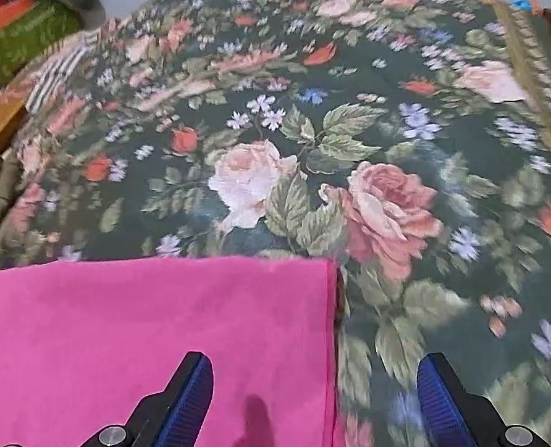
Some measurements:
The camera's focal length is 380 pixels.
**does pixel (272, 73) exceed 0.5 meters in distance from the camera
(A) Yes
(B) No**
B

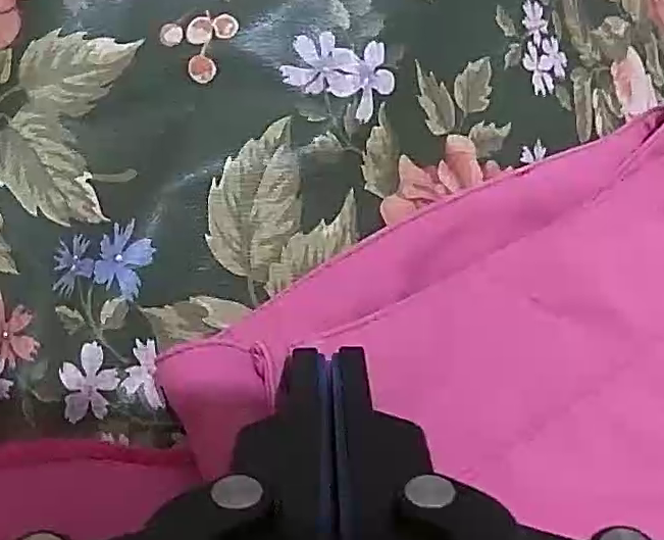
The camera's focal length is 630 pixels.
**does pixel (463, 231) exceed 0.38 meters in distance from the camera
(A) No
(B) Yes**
A

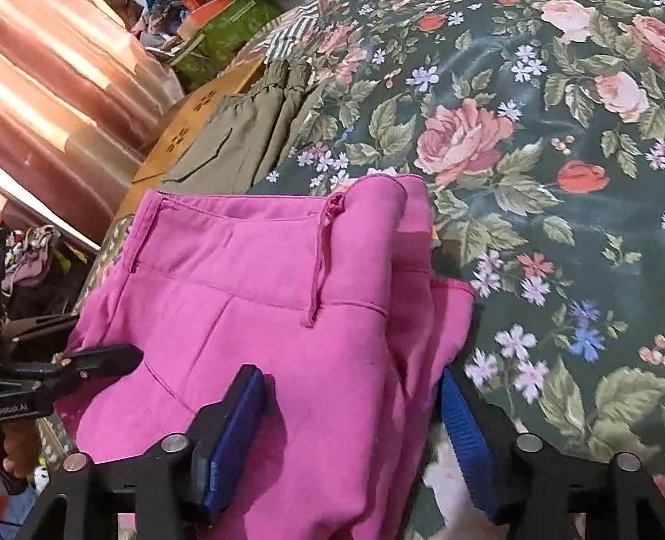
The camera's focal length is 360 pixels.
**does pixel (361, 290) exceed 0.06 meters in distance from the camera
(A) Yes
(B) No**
A

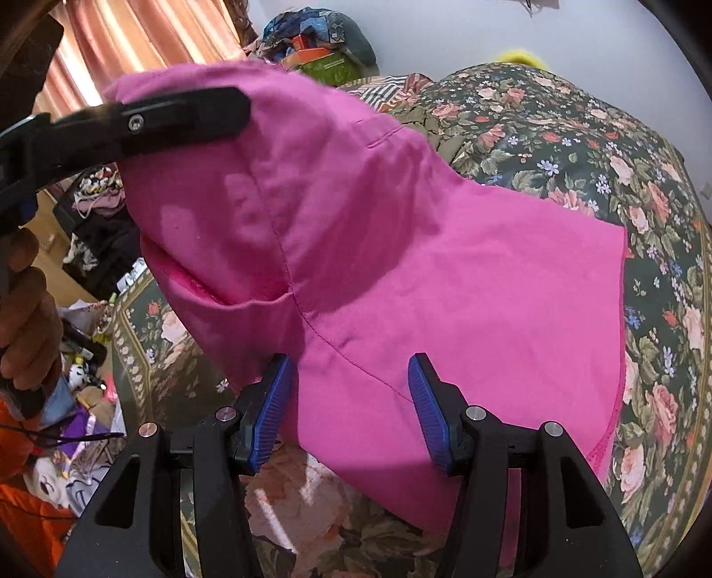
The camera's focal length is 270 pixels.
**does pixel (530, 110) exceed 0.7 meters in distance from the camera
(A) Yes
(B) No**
B

